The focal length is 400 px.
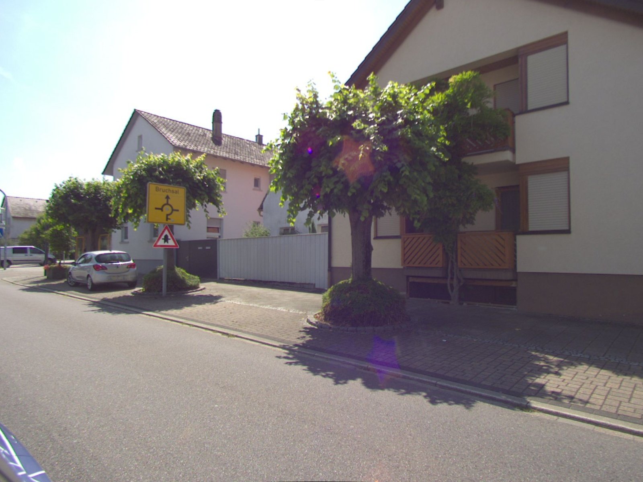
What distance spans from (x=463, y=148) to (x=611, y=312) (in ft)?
15.7

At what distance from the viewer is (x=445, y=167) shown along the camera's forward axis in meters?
8.72

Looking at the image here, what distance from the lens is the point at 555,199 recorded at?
9007 millimetres

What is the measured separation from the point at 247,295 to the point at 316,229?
3.75 metres

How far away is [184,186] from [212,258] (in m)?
5.70

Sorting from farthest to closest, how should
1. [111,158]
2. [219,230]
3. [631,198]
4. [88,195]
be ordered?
[111,158], [219,230], [88,195], [631,198]

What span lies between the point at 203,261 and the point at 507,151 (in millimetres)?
14272

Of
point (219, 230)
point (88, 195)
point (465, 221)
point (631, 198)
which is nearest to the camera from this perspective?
point (631, 198)

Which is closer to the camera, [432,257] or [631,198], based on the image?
[631,198]

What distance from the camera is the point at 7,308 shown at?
10.1 meters

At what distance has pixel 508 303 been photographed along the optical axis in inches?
379

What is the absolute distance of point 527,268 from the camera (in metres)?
9.30

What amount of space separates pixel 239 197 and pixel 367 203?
59.7 ft

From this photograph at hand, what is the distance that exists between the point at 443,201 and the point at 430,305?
2598 millimetres

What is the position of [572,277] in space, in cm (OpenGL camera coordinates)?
(546, -78, -871)

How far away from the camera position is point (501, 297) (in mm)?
10833

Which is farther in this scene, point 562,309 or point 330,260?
point 330,260

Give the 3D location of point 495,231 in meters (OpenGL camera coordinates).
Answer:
(4.74, 0.26, -10.93)

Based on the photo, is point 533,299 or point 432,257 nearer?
point 533,299

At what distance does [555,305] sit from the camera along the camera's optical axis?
8.89 metres

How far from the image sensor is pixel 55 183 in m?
19.5

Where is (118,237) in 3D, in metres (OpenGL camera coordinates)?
(-13.03, 0.24, -25.77)

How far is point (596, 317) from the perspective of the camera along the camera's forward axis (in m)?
8.31
